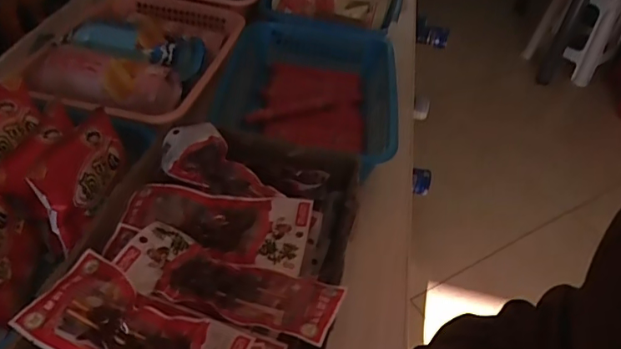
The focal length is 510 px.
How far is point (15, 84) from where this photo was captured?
0.592 m

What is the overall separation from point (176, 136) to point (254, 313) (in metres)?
0.249

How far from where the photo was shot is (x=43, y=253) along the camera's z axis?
0.559 metres

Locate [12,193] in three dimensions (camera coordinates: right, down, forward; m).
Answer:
(-0.302, 0.019, 0.514)

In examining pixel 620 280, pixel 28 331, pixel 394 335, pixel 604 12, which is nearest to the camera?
pixel 620 280

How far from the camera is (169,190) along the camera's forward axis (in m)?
0.534

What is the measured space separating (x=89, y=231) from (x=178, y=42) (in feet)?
1.102

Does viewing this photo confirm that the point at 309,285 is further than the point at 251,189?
No

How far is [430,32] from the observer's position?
4.035 feet

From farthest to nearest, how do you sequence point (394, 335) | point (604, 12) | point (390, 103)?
1. point (604, 12)
2. point (390, 103)
3. point (394, 335)

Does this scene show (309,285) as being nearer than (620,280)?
No

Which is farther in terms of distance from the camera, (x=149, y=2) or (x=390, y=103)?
(x=149, y=2)

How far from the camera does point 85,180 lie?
514mm

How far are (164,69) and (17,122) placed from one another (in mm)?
191

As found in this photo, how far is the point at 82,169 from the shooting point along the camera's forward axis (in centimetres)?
50.8

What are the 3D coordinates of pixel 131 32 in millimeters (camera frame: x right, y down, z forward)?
(-253, -200, 717)

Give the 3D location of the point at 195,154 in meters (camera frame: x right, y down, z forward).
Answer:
(-0.126, -0.022, 0.555)

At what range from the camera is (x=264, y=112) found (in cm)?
75.9

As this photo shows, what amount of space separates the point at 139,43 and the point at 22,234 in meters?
0.315

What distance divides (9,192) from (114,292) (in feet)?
0.608

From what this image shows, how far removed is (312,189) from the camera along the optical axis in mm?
584

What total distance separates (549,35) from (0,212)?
212.7 cm

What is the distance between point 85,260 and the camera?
1.467ft
